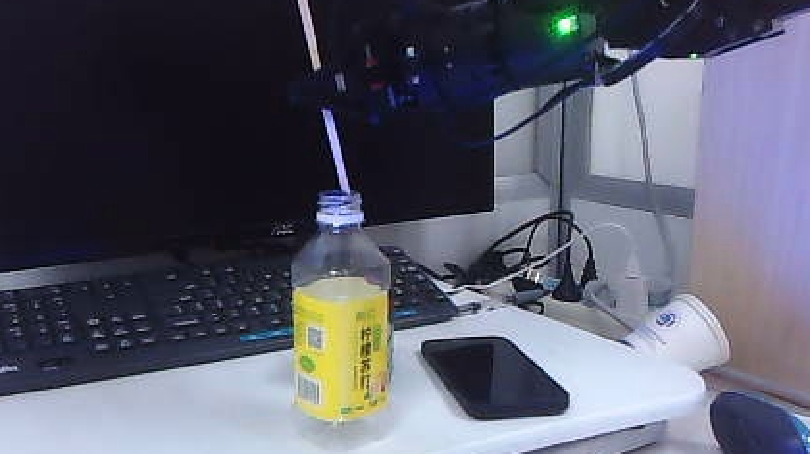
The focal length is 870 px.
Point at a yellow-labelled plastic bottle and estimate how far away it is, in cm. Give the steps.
Pixel: (339, 272)
Opposite edges: (338, 191), (345, 422)
Size in pixels = √((345 − 338)² + (422 − 191)²) = 231 px
Real size ≈ 15.6 cm
Depth = focal length × real size ÷ size in pixels = 870 × 15.6 ÷ 231 = 58.8 cm
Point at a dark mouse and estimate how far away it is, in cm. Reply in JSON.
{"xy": [759, 435], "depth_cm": 66.8}
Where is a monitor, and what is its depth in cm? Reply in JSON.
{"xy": [135, 35], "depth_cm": 79.6}
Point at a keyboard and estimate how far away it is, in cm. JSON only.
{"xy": [174, 316], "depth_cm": 79.8}
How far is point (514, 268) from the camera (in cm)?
113.6
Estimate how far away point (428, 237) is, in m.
1.127
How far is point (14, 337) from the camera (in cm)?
74.1
